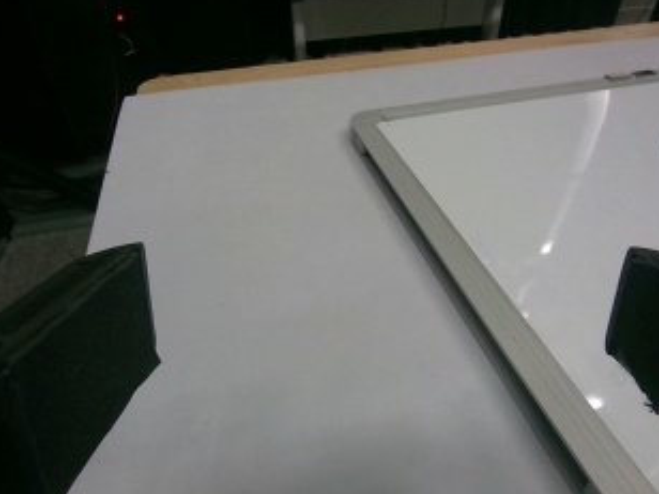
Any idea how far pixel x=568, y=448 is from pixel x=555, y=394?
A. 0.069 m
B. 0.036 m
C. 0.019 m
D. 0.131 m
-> C.
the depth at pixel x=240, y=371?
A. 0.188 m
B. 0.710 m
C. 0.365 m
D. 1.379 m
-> A.
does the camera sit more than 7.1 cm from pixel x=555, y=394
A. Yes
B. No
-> A.
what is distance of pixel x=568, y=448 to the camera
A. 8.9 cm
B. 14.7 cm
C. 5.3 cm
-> B.
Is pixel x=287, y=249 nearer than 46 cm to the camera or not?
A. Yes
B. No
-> A.
